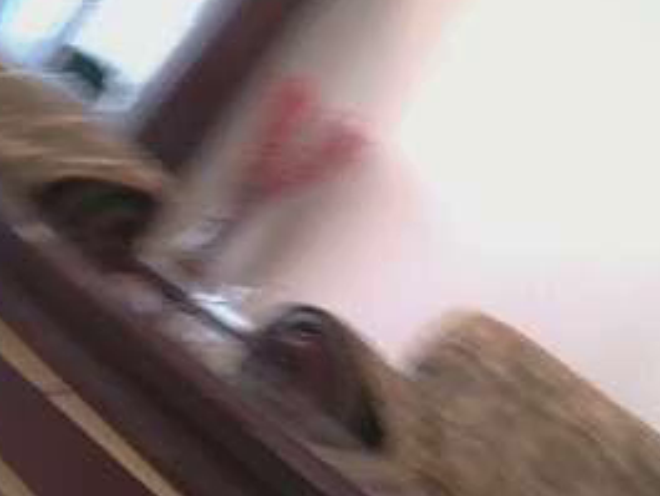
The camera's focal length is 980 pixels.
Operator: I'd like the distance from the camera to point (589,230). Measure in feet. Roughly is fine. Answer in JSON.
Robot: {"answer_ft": 8}
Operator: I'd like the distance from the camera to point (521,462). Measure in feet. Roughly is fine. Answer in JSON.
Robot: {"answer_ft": 7}
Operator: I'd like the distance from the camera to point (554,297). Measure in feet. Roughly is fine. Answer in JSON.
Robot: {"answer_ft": 8}
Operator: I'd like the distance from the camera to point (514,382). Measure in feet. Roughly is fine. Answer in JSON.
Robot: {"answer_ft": 7}
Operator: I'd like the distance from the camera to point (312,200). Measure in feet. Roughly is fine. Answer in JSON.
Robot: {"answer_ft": 9}
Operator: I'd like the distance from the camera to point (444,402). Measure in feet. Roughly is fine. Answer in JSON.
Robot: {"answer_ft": 7}
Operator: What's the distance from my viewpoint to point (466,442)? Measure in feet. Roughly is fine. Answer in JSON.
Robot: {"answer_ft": 7}
